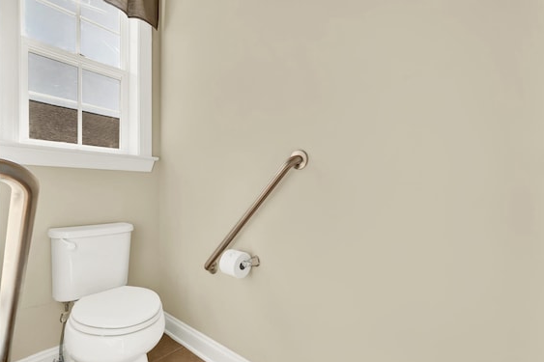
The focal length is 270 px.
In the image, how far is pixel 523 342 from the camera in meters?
0.76

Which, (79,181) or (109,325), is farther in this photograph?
(79,181)

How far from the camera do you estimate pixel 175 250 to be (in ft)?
5.71

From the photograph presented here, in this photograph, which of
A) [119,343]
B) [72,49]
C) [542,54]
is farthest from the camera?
[72,49]

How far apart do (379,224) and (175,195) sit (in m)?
1.26

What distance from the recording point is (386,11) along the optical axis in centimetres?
100

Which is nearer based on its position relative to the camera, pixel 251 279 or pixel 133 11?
pixel 251 279

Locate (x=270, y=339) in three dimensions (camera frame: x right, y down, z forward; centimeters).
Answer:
(-1, 74, 126)

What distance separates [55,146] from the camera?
1.47 m

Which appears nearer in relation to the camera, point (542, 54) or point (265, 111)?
point (542, 54)

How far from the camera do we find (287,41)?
125 centimetres

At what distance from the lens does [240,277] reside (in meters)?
1.28

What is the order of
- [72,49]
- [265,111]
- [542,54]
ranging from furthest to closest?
[72,49]
[265,111]
[542,54]

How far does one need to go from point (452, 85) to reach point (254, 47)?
89 centimetres

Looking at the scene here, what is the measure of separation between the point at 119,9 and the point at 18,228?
173cm

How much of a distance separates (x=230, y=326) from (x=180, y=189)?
0.86 meters

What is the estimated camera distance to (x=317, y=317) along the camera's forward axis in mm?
1123

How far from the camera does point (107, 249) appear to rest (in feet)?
4.78

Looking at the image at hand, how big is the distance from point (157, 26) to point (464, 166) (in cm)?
195

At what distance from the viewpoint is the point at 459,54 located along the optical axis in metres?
0.87

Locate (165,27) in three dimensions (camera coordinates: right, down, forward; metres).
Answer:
(-0.71, -1.02, 1.84)

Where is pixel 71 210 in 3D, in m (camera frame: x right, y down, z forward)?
(-1.08, 0.16, 1.46)

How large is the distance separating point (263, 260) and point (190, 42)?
1.35m
